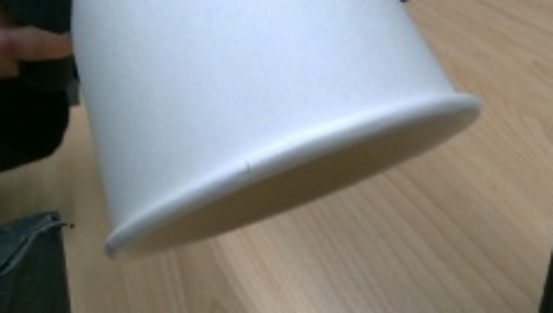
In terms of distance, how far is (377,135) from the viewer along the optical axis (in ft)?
0.274

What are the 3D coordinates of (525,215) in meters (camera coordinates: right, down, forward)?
(0.130, 0.031, 0.269)

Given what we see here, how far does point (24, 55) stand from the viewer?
0.658ft

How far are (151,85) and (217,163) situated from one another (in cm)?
2.0

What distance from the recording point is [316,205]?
0.949 feet

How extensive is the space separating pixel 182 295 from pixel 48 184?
141mm

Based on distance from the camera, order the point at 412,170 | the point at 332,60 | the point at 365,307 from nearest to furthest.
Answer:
the point at 332,60 → the point at 365,307 → the point at 412,170

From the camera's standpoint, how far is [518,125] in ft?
1.097

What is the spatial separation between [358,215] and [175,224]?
0.203 metres

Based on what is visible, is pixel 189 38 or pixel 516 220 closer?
pixel 189 38

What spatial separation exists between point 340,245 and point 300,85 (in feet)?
0.625

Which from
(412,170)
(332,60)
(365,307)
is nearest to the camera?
(332,60)

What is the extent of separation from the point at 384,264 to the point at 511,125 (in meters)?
0.148

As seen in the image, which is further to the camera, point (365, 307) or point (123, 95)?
point (365, 307)

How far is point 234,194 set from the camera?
84 millimetres

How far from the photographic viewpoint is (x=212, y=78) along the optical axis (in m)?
0.085

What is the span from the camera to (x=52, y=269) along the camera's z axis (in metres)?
0.082

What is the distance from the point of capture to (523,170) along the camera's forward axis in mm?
298

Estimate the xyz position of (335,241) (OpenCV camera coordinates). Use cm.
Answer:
(3.0, 4.4, 26.6)

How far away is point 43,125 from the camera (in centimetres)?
28.0

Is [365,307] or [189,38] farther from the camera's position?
[365,307]

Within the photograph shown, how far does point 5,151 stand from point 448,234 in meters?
0.231

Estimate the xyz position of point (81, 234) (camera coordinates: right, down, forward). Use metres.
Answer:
(-0.112, 0.045, 0.287)
